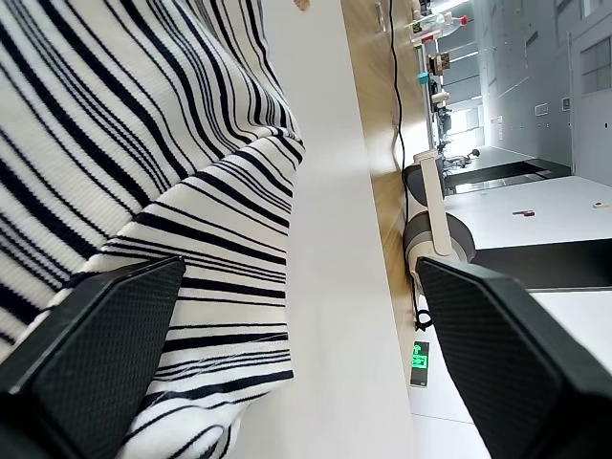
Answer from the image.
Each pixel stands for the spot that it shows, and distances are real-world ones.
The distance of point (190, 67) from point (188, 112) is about 1.6 cm.
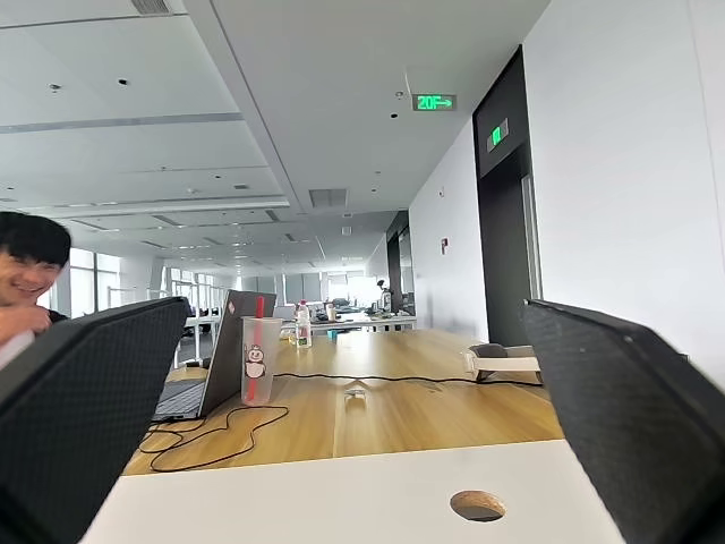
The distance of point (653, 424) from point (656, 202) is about 175.8 cm.
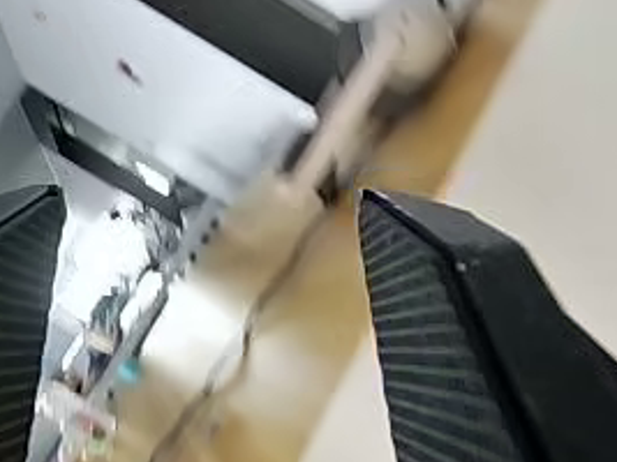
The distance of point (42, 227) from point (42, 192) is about 0.5 cm.
